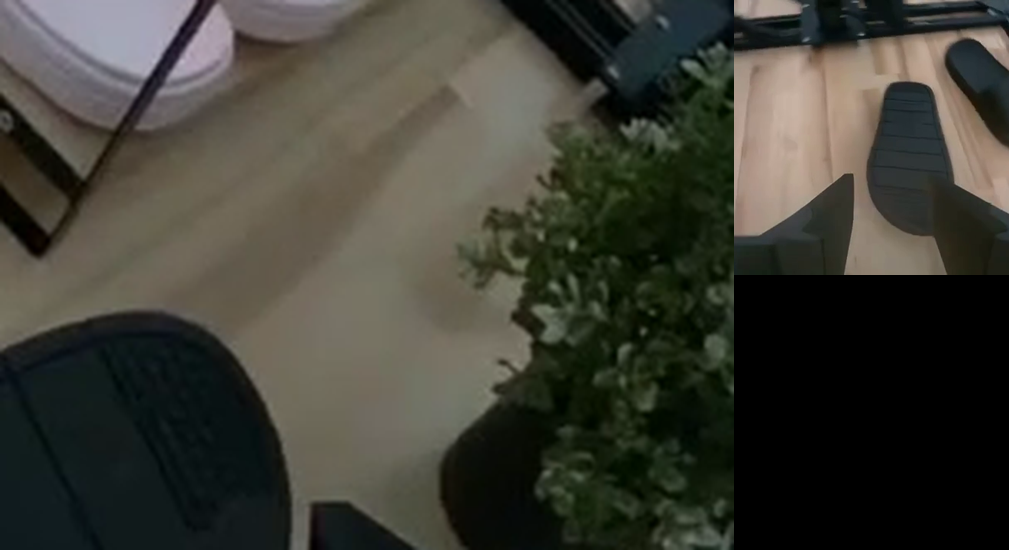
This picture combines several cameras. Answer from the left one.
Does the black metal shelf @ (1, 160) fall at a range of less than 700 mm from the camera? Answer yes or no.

yes

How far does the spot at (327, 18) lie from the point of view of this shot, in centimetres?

45.1 cm

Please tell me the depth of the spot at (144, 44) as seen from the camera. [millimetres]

365 mm

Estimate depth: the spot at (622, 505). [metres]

0.316 m

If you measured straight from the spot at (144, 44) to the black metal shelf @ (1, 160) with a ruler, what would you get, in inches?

2.6 in

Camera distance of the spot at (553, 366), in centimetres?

33.0 cm

